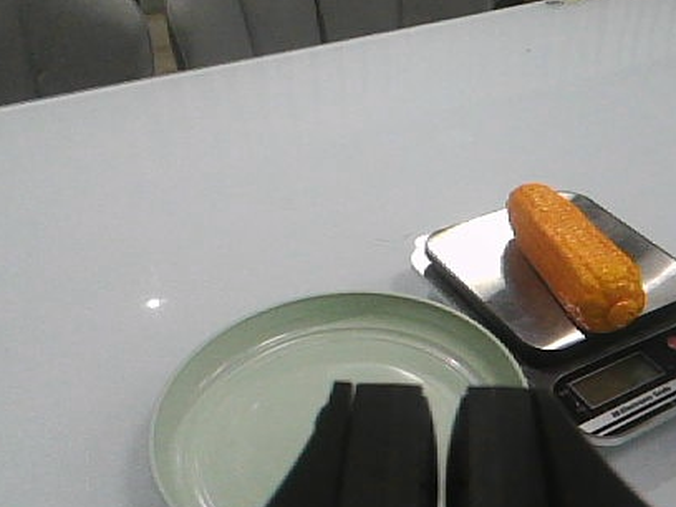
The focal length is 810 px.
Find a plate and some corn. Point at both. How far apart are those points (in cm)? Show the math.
Plate: at (237, 408), depth: about 44.9 cm
Corn: at (584, 267), depth: about 45.5 cm
Offset across the image: about 20.7 cm
Depth offset = 45.5 - 44.9 = 0.6 cm
Total distance = sqrt(offset across the image^2 + depth offset^2) = sqrt(20.7^2 + 0.6^2) = 20.7 cm
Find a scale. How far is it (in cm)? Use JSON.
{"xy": [620, 381], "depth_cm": 45.3}
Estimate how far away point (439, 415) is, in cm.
45.3
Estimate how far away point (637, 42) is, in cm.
95.4
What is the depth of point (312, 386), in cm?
46.8
